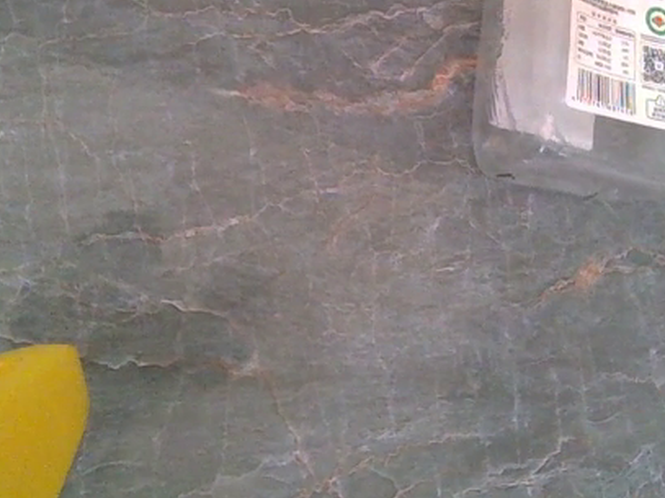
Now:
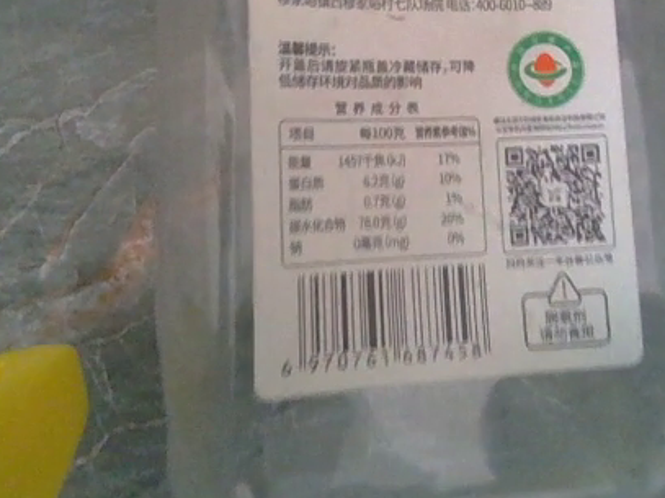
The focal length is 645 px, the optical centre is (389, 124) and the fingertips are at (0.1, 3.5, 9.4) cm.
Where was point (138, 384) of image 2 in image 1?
[436, 142]
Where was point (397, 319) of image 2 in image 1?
[606, 93]
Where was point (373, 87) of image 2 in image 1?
[603, 10]
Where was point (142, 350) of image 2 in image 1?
[439, 126]
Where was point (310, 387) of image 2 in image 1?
[579, 107]
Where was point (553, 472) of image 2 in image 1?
[650, 164]
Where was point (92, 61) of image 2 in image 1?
out of view
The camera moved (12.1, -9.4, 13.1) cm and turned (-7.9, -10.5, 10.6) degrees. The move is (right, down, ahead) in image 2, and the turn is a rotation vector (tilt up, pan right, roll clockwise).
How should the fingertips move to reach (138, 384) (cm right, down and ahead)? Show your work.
Match in image 1: (436, 142)
Lens distortion: small
Without the rotation = (436, 142) rotated by (7.9, 10.5, -10.6) degrees = (552, 32)
Parallax in x = 552 − 138 = 414 px
Pixels from centre = 552 − 389 = 163 px
Depth = (focal length × move right − pixels from centre × move ahead) / parallax = (645 × 12.1 − 163 × 13.1) / 414 = (7804.5 − 2135.3) / 414 = 5669.2 / 414 = 13.7 cm
Right of the camera = (x − centre x) × depth / focal length = (138 − 389) × 13.7 / 645 = -5.3 cm
Down from the camera = (y − centre y) × depth / focal length = (384 − 124) × 13.7 / 645 = 5.5 cm
From the fingertips = (right, down, depth) − fingertips = (-5.3, 5.5, 13.7) − (0.1, 3.5, 9.4) = (-5.4, 2.0, 4.3) cm
Between the fingers? no
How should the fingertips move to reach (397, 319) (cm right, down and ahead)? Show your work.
Match in image 1: (606, 93)
Lens distortion: small
Without the rotation = (606, 93) rotated by (7.9, 10.5, -10.6) degrees = (734, -59)
Parallax in y = -59 − 319 = -378 px
Pixels from centre = -59 − 124 = -183 px
Depth = (focal length × move down − pixels from centre × move ahead) / parallax = (645 × (-9.4) − (-183) × 13.1) / (-378) = (-6063 − (-2397.3)) / (-378) = -3665.7 / (-378) = 9.7 cm
Right of the camera = (x − centre x) × depth / focal length = (397 − 389) × 9.7 / 645 = 0.1 cm
Down from the camera = (y − centre y) × depth / focal length = (319 − 124) × 9.7 / 645 = 2.9 cm
From the fingertips = (right, down, depth) − fingertips = (0.1, 2.9, 9.7) − (0.1, 3.5, 9.4) = (0.0, -0.6, 0.3) cm
Between the fingers? maybe
